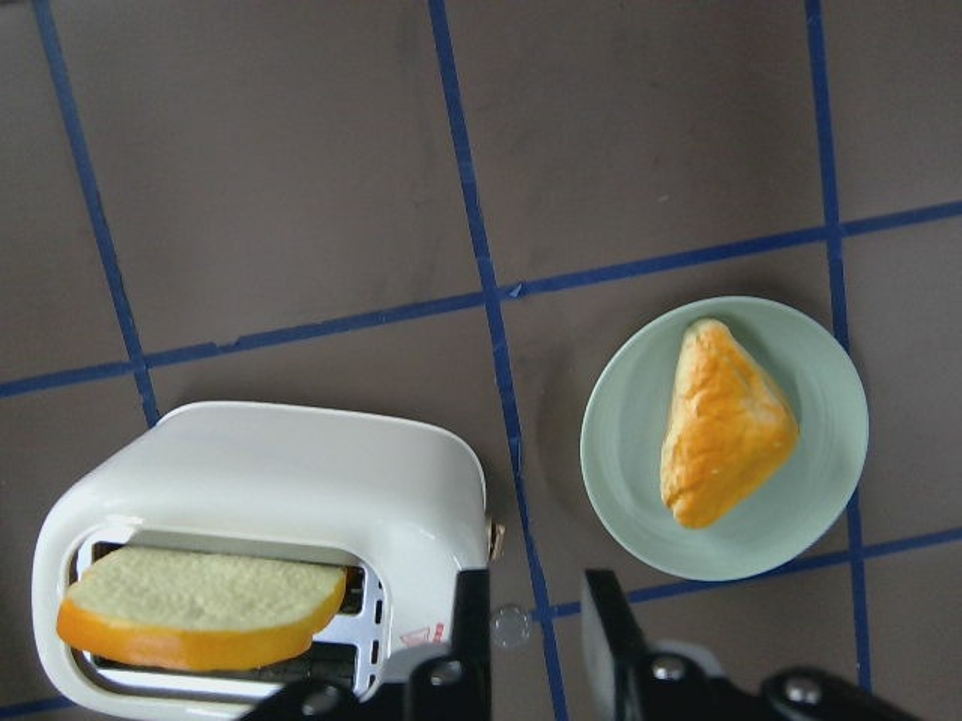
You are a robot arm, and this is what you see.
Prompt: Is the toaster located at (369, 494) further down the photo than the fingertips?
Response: No.

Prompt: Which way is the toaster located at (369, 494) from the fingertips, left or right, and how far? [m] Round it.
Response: Should be 0.07 m left.

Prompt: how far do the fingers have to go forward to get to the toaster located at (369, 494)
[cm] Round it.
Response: 18 cm in the pointing direction.

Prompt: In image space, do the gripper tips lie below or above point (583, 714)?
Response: The gripper tips appear above point (583, 714) in the camera image.

